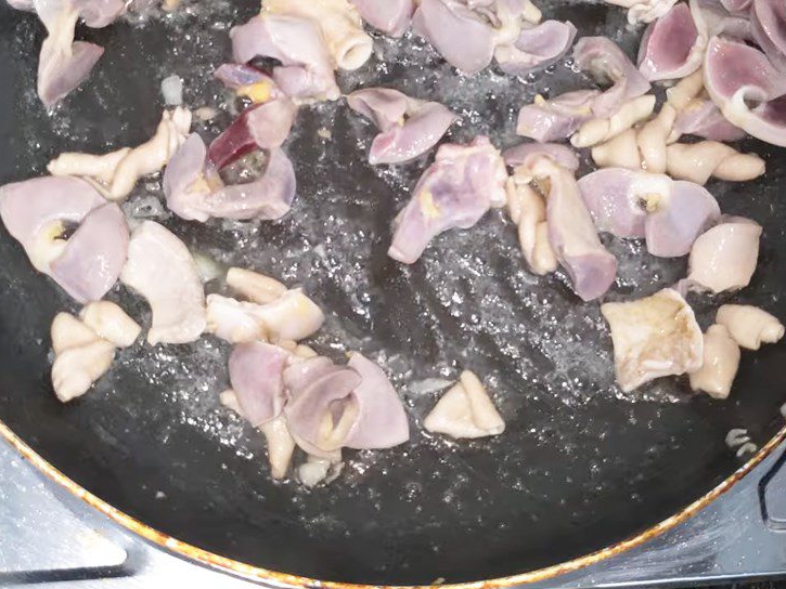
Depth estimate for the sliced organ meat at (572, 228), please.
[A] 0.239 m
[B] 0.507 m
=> B
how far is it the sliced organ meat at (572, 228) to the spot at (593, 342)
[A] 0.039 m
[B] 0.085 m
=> A
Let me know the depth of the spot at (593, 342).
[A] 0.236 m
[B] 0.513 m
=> B
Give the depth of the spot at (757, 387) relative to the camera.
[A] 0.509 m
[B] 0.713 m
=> A
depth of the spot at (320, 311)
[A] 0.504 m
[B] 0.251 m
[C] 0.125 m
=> A
